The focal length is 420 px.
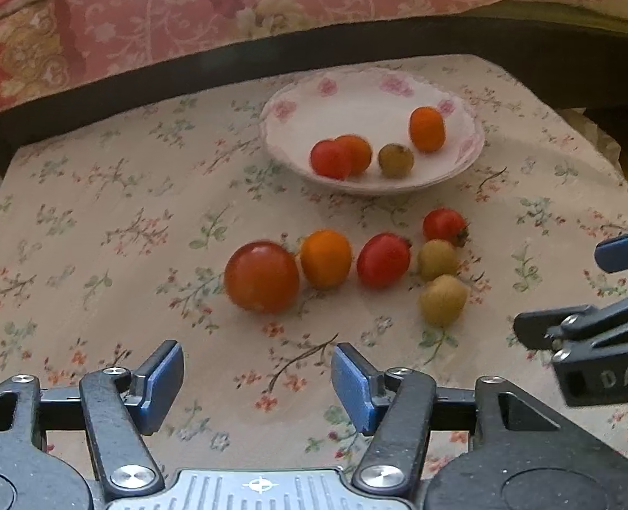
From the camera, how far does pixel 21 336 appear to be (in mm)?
228

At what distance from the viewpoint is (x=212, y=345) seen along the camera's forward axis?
0.765 feet

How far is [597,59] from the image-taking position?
53.9 centimetres

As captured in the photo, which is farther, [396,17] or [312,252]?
[396,17]

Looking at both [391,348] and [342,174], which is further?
[342,174]

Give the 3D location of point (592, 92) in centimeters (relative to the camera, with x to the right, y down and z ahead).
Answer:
(49.6, -27.6, 58.4)

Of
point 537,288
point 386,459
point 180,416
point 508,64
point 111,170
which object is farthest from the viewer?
point 508,64

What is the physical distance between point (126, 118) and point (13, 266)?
0.689 ft

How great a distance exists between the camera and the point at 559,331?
144mm

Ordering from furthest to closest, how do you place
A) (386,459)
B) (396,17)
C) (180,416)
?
(396,17) → (180,416) → (386,459)

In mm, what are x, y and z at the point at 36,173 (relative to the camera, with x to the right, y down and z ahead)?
(-273, -82, 350)

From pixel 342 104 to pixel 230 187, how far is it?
143 millimetres

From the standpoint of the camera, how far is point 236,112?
0.402m

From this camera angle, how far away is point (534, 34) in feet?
1.587

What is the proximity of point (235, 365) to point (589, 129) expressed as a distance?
35.52 inches

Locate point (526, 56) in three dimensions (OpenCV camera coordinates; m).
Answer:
(0.313, -0.279, 0.505)

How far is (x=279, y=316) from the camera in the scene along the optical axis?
0.807 feet

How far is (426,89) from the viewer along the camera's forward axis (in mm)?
367

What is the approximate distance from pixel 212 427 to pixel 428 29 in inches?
18.73

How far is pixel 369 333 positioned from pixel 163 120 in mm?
303

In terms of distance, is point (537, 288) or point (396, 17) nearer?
point (537, 288)

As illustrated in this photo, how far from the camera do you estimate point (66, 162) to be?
35.9 centimetres

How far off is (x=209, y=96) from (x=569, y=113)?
74.5 cm
